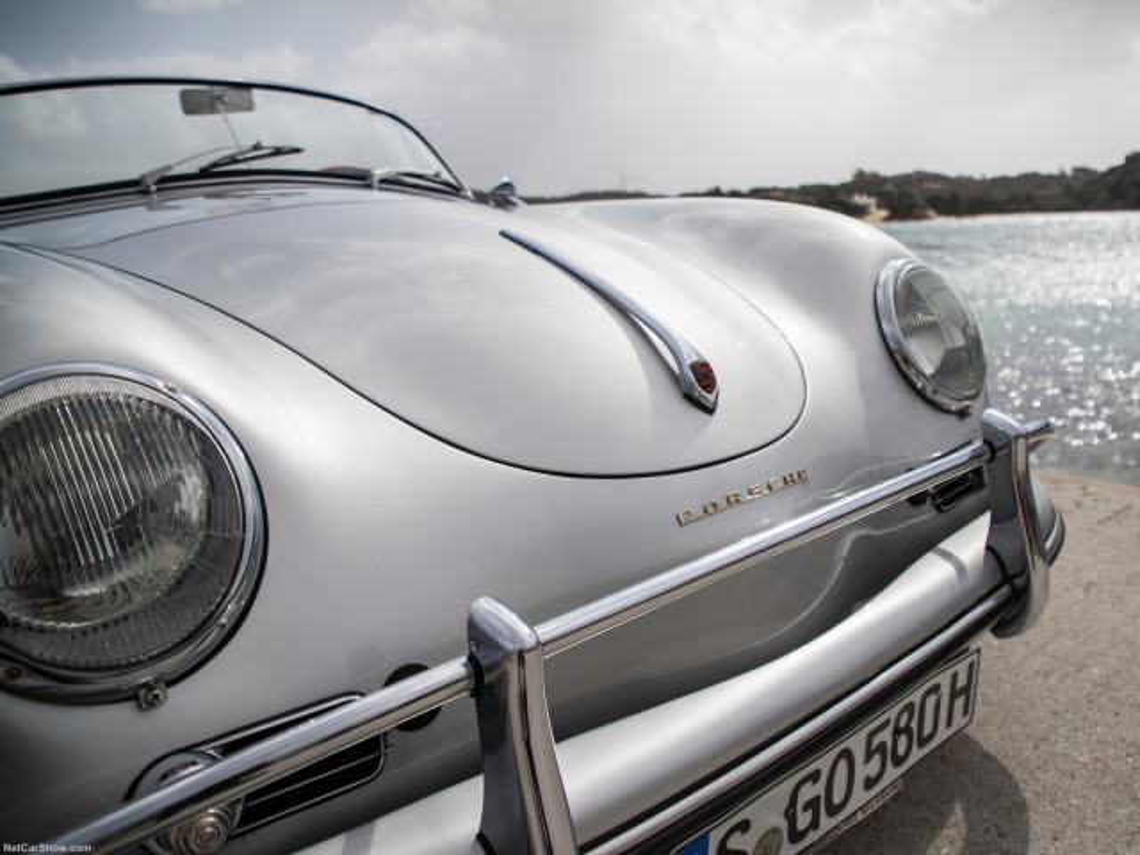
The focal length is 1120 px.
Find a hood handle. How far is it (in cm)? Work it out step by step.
Location: (631, 309)
Edges: (504, 228), (718, 392)
Span in pixels = √((718 − 504)² + (392 − 228)²) = 270 px
True span ≈ 33.1 cm
Distance from the camera = focal length × true span ÷ span in pixels = 1120 × 33.1 ÷ 270 = 137.3 cm
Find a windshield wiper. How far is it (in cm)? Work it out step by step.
Location: (219, 161)
Edges: (139, 177), (301, 148)
Span in pixels = √((301 − 139)² + (177 − 148)²) = 165 px
True span ≈ 28.8 cm
Distance from the camera = focal length × true span ÷ span in pixels = 1120 × 28.8 ÷ 165 = 195.5 cm
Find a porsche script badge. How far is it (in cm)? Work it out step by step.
Location: (741, 497)
Edges: (677, 521), (806, 472)
Span in pixels = √((806 − 677)² + (521 − 472)²) = 138 px
True span ≈ 15.8 cm
Distance from the camera = focal length × true span ÷ span in pixels = 1120 × 15.8 ÷ 138 = 128.2 cm
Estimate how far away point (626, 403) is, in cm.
130.4
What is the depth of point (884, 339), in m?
1.551
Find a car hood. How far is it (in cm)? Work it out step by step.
Location: (471, 319)
Edges: (0, 234), (798, 412)
Span in pixels = √((798 − 0)² + (412 − 234)²) = 818 px
True span ≈ 100.5 cm
Distance from the camera = focal length × true span ÷ span in pixels = 1120 × 100.5 ÷ 818 = 137.6 cm
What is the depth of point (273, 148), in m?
2.001
